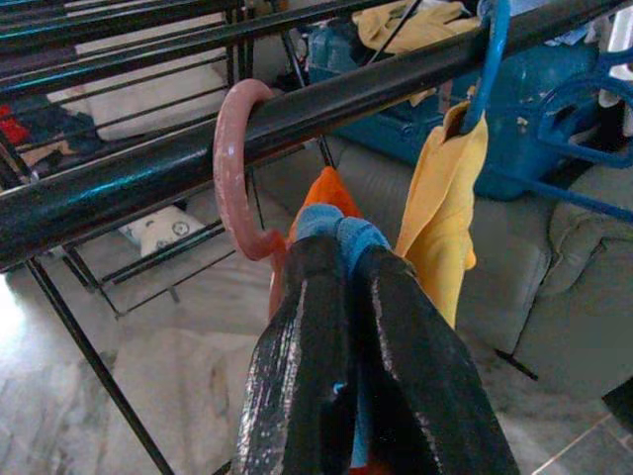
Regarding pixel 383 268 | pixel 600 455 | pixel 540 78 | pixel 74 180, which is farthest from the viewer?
pixel 600 455

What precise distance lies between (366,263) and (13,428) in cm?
115.6

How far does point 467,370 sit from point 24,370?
126.2 centimetres

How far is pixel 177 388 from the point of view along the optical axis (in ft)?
3.022

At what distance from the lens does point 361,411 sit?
0.070 metres

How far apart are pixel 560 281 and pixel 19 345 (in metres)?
1.298

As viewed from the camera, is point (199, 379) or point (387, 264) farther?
point (199, 379)

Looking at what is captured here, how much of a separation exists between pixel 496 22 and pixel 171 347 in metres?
1.009

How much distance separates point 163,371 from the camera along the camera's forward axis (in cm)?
95.3

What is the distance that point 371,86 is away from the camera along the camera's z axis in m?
0.150

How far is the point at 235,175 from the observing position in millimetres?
112

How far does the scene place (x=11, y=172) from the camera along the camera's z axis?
2.494 feet

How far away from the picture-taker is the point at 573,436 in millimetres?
795

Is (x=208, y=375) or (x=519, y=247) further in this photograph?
(x=208, y=375)

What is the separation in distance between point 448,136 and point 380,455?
181 millimetres

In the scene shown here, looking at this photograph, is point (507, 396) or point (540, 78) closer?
point (540, 78)

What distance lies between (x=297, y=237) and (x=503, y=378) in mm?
930

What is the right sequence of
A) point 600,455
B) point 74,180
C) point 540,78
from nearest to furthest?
point 74,180, point 540,78, point 600,455

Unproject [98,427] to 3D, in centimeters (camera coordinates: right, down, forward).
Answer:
(-49.4, 41.7, 87.9)

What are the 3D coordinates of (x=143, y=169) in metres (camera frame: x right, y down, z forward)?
(-0.050, -0.019, 0.111)

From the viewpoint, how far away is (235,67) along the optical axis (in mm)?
927

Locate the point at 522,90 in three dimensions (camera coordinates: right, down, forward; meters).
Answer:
(0.306, -0.227, 0.608)

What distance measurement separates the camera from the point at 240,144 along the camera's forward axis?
113mm
